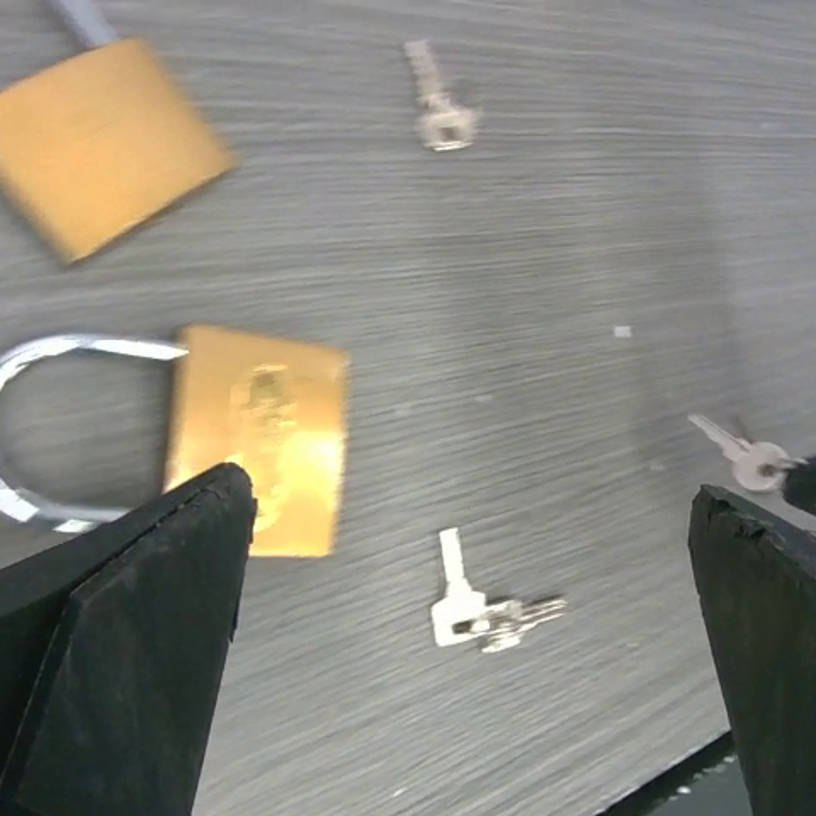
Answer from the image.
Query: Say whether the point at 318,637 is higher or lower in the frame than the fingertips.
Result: lower
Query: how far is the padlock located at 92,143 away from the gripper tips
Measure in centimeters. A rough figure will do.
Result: 15
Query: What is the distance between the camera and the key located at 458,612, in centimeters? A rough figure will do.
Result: 26
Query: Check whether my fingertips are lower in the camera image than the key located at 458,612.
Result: no
